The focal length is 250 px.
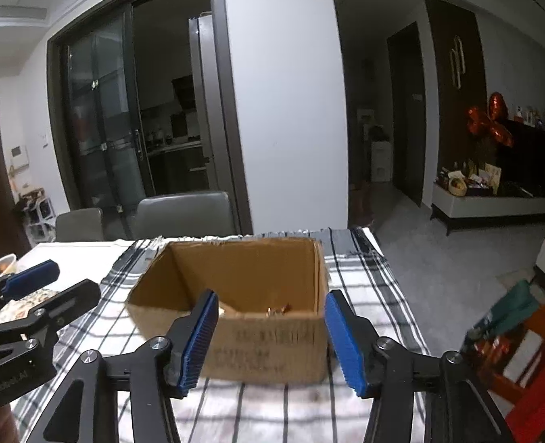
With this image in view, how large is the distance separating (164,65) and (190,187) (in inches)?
76.96

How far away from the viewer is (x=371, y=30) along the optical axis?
2.450 meters

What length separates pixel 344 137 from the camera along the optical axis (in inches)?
50.55

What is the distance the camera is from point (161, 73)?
2974 millimetres

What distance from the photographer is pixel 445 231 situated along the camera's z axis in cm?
191.7

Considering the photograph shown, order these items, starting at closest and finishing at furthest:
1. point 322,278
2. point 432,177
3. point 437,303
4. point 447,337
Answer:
1. point 322,278
2. point 447,337
3. point 437,303
4. point 432,177

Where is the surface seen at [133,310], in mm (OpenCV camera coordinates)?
(-159, 100, 240)

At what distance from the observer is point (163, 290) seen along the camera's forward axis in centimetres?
33.7

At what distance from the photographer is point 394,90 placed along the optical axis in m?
2.656

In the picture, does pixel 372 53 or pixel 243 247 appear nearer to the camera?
pixel 243 247

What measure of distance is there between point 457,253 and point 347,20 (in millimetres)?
3088

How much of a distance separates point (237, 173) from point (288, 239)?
1.140 meters

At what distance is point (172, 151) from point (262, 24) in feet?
8.772

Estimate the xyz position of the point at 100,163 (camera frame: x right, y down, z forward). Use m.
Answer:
(-1.321, -0.456, 1.542)

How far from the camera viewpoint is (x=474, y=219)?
1.843 meters

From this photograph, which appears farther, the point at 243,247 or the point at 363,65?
the point at 363,65

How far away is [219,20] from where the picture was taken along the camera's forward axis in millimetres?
1027

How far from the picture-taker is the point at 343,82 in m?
1.147

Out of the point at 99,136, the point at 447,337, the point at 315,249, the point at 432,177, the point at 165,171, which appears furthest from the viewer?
the point at 165,171

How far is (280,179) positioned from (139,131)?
1002 mm

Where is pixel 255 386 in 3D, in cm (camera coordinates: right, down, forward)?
(-2.3, 22.5, 28.5)

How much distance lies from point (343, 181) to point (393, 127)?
2.233 metres

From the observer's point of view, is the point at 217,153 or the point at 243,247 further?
the point at 217,153
